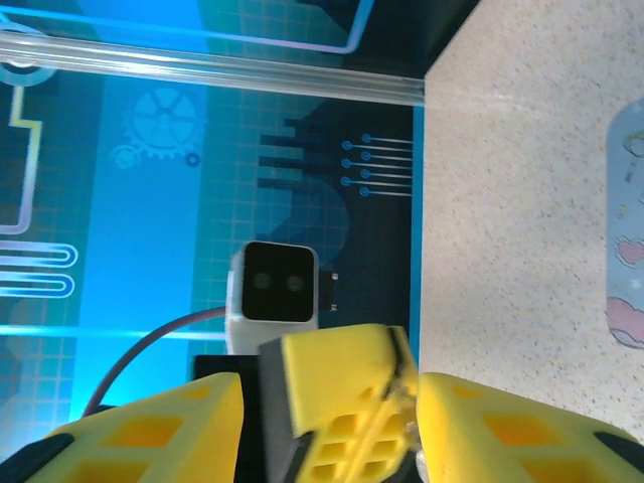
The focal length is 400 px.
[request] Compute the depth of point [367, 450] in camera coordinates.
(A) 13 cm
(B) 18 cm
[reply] A
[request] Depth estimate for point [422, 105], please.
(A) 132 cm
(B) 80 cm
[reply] B
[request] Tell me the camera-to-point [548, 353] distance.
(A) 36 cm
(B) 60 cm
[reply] A
